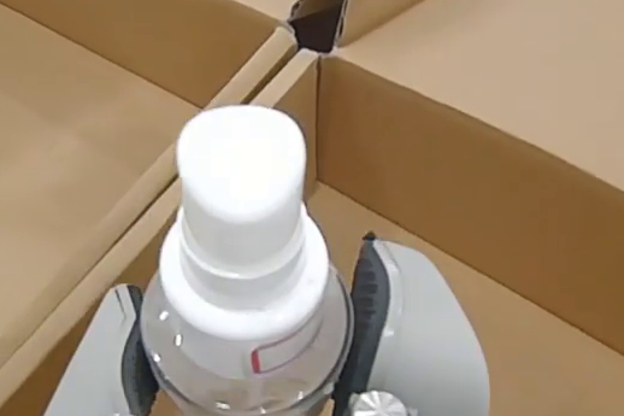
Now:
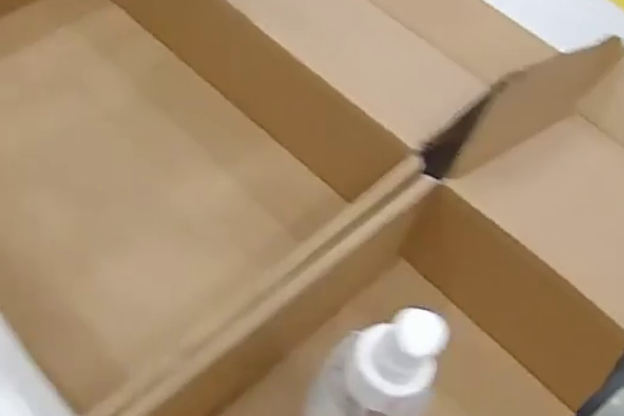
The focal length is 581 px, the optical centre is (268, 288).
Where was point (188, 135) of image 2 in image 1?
[15, 95]
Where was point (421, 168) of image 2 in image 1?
[295, 41]
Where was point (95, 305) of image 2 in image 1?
out of view
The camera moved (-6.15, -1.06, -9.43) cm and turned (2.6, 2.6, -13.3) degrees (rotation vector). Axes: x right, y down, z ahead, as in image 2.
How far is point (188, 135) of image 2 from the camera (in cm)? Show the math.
Same point in image 1: (15, 95)
Lens distortion: small
With the camera's turn undone = (15, 95) rotated by (-2.6, -2.6, 13.3) degrees = (36, 64)
Shift in x = 36 - 188 = -152 px
Pixels from centre = 36 - 268 = -232 px
Depth = (focal length · move right - pixels from centre · move ahead) / shift = (581 · (-6.15) - (-232) · (-9.43)) / (-152) = (-3573.15 - 2187.76) / (-152) = -5760.91 / (-152) = 37.9 cm
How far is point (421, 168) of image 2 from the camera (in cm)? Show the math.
Same point in image 1: (295, 41)
Lens distortion: small
With the camera's turn undone = (295, 41) rotated by (-2.6, -2.6, 13.3) degrees = (321, 82)
Shift in x = 321 - 421 = -100 px
Pixels from centre = 321 - 268 = 53 px
Depth = (focal length · move right - pixels from centre · move ahead) / shift = (581 · (-6.15) - 53 · (-9.43)) / (-100) = (-3573.15 - (-499.79)) / (-100) = -3073.36 / (-100) = 30.7 cm
